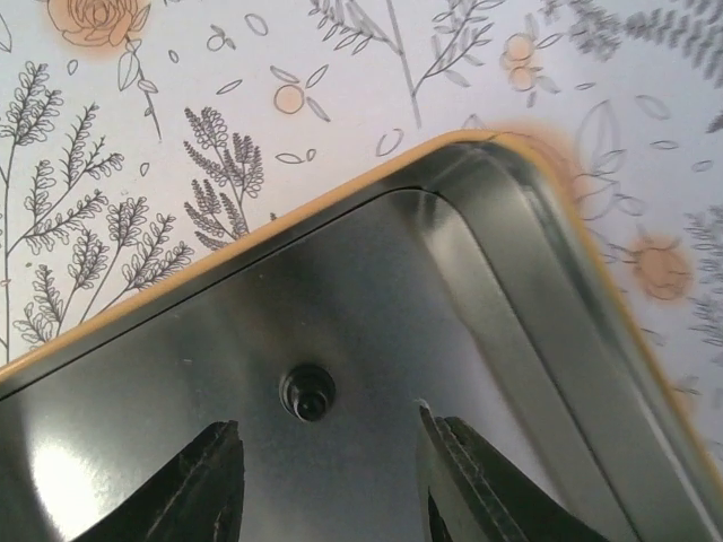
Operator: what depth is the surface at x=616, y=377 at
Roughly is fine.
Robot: 16 cm
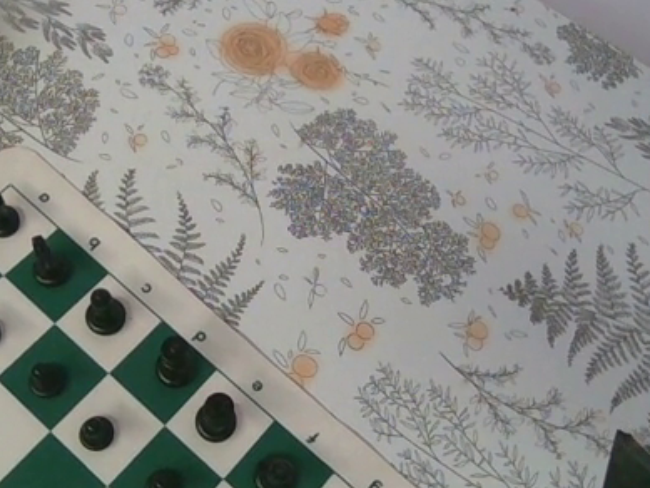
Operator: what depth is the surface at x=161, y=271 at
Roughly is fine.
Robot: 37 cm
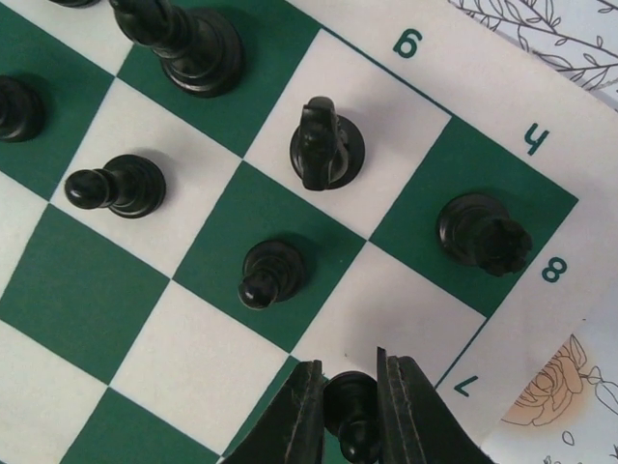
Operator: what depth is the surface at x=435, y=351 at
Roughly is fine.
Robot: 11 cm
